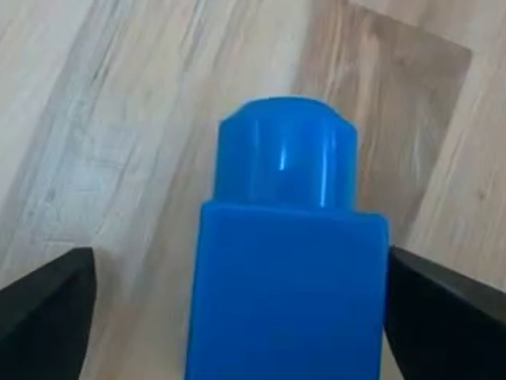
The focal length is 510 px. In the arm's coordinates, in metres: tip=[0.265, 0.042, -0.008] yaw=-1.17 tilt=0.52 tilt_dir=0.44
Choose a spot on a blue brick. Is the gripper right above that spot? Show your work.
Blue brick: pixel (285, 320)
Going straight down, the gripper lands at: (243, 271)
Error right in the image ≈ 0.005 m
Error up in the image ≈ -0.008 m
Image right, in the arm's axes = (cos(yaw), sin(yaw)) = (cos(-1.17), sin(-1.17)) = (0.390, -0.921)
Image up, in the arm's axes = (-sin(yaw), cos(yaw)) = (0.921, 0.390)
Move = error right × image right + error up × image up = 0.005 × (0.390, -0.921) + (-0.008) × (0.921, 0.390) = (-0.005, -0.008) m
Target = tip + move = (0.265, 0.042) + (-0.005, -0.008) = (0.260, 0.034) m
Length of the move = √((-0.005)² + (-0.008)²) = 0.009 m
Lined up (within 0.02 m)? 0.009 < 0.02, so yes
